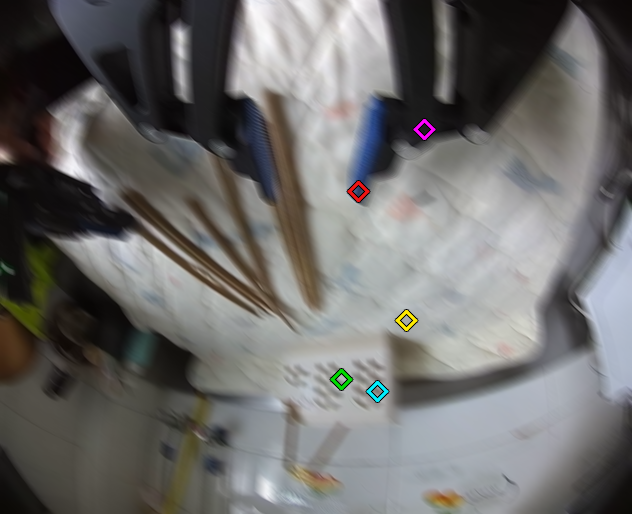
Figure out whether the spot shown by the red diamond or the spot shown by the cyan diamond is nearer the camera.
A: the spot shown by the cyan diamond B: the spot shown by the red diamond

B

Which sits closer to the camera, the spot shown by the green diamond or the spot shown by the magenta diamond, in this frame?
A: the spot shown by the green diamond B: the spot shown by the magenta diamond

B

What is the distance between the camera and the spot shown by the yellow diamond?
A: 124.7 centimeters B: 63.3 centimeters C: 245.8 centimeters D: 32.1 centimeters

D

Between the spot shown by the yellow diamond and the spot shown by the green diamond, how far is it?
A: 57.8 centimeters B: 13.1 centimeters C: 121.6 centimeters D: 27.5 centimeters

B

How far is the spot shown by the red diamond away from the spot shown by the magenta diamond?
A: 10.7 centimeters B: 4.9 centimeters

B

